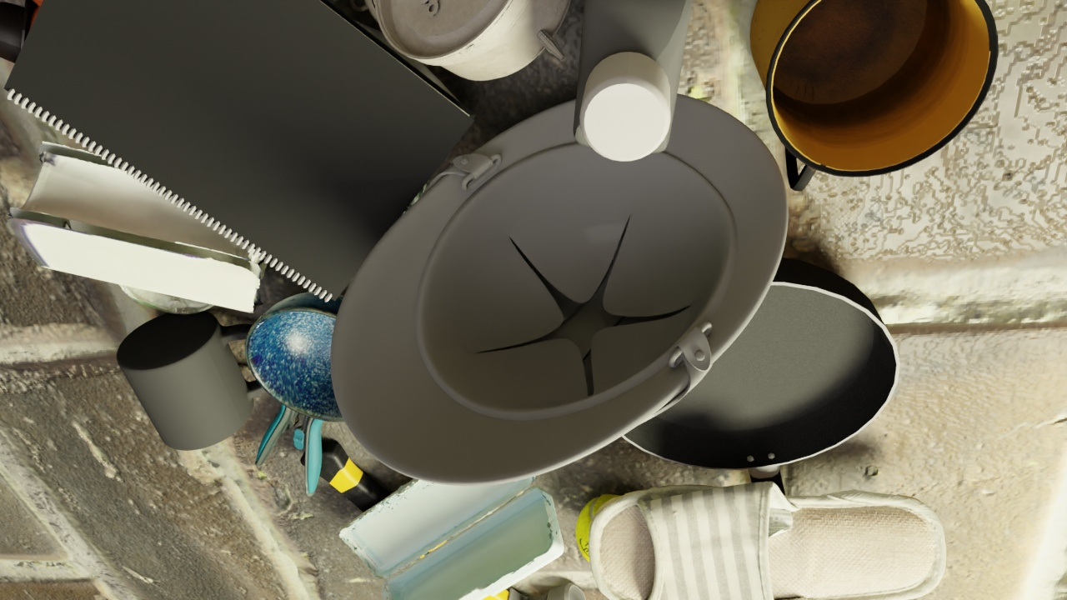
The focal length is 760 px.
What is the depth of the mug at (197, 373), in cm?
62.8
